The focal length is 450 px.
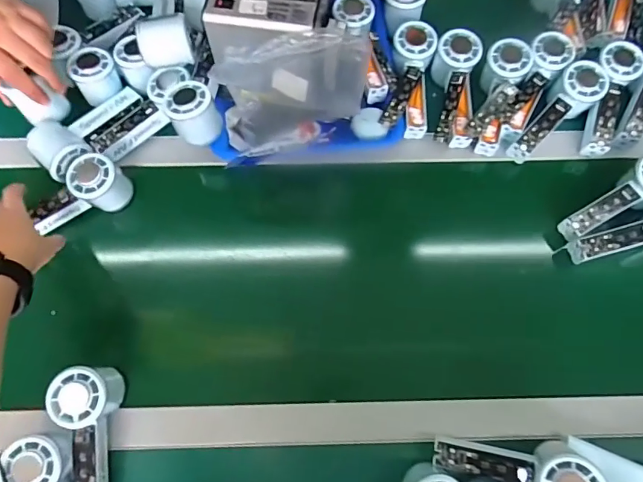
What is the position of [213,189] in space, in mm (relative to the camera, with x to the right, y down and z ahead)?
(-171, -81, 713)

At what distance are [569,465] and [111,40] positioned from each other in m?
0.732

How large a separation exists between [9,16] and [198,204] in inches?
13.09

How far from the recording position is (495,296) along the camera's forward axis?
82.4cm

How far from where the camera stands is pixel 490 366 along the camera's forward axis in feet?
2.739

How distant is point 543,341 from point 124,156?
69.8 centimetres

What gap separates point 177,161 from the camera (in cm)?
62.3

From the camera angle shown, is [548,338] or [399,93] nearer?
[399,93]

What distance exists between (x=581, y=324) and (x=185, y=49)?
0.677 m

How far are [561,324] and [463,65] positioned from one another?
1.409ft

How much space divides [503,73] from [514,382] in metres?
0.524

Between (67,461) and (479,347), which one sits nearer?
(67,461)

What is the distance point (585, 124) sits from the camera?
1.984 feet

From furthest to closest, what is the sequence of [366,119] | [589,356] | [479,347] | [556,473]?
[479,347]
[589,356]
[366,119]
[556,473]

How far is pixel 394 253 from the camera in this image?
1.002 metres

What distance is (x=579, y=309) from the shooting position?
0.680 m

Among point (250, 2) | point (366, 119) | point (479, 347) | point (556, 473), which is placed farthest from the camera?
point (479, 347)

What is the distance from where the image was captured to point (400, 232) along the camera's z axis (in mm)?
994

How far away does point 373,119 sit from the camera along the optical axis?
59.0cm

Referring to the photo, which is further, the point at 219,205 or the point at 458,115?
the point at 219,205

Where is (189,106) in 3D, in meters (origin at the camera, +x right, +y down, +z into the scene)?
(-0.153, -0.157, 0.525)

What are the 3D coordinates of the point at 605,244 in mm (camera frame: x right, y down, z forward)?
(335, 5, 534)

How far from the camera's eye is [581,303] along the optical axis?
26.60 inches
